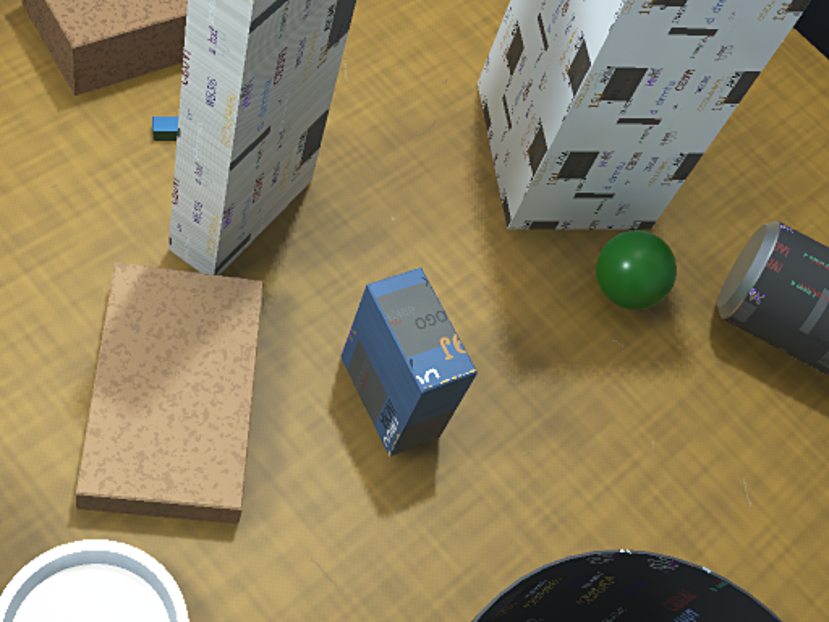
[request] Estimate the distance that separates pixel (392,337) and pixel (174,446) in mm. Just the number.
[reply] 98
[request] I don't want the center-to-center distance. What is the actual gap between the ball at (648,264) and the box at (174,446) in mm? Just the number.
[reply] 157
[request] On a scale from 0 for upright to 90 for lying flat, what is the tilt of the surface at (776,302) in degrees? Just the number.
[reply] 34
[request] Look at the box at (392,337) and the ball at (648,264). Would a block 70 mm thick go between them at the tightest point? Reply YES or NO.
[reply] YES.
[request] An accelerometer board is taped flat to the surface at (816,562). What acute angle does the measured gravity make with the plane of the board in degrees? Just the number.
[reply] 90
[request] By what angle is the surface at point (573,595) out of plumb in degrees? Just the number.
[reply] 0
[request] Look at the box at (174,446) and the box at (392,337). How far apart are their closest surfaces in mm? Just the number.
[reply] 38
